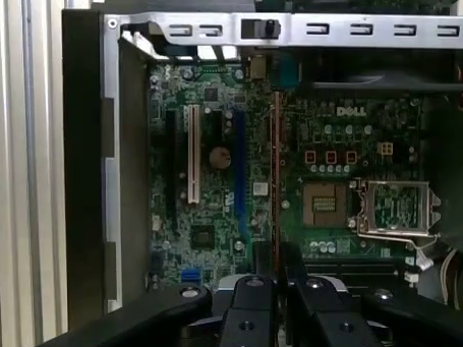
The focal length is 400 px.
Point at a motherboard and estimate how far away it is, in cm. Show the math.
Position in the image: (329, 175)
Edge pixels: (150, 174), (422, 174)
Size in pixels = 422 - 150 = 272 px
True size ≈ 24.8 cm
Distance = focal length · true size / size in pixels = 400 · 24.8 / 272 = 36.5 cm
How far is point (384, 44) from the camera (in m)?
0.201
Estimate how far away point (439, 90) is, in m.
0.218
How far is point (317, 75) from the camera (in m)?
0.224
